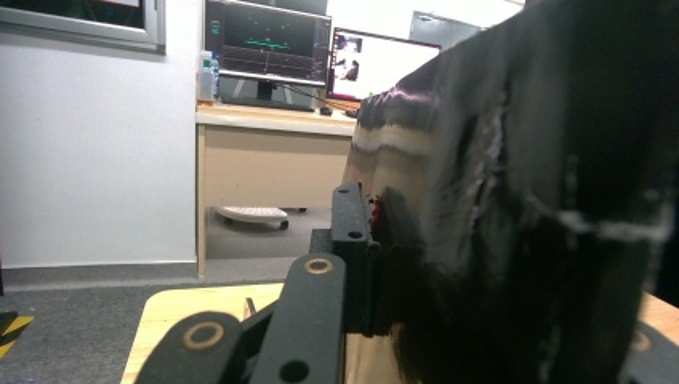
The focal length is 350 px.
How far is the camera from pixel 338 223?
0.308 feet

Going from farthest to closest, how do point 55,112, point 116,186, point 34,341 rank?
point 116,186 → point 55,112 → point 34,341

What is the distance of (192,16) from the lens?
1236mm

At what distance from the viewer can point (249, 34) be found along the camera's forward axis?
1674mm

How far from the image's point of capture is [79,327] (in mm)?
1170

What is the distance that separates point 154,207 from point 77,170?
290 mm

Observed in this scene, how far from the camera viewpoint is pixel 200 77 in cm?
134.2

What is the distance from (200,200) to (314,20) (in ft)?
3.466

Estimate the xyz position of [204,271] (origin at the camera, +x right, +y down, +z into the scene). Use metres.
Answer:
(-0.607, 0.354, 1.548)

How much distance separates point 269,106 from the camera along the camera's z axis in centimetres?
166.0

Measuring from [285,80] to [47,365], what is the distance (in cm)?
145.3

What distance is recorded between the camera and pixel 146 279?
4.778ft

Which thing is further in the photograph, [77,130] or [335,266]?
[77,130]

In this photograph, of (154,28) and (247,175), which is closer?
(154,28)

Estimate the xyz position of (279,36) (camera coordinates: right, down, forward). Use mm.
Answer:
(-301, -775, 1717)

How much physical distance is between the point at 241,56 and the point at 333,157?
0.696 metres

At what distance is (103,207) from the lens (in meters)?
1.342

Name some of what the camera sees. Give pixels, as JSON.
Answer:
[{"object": "dark cover", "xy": [519, 208]}]
